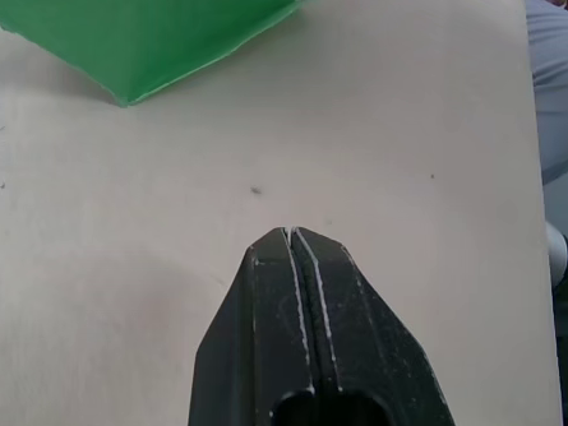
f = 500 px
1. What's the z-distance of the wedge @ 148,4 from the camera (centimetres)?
Around 15.0cm.
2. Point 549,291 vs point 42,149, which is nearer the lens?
Point 42,149, by the look of it.
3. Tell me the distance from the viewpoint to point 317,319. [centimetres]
Point 317,319 sits about 6.6cm away.
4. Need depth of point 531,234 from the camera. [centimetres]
Estimated at 20.1cm.
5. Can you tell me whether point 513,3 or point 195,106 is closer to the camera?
Point 195,106 is the nearer one.
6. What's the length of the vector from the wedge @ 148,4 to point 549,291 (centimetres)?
Straight line: 16.8cm.
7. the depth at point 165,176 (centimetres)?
Maybe 15.2cm.
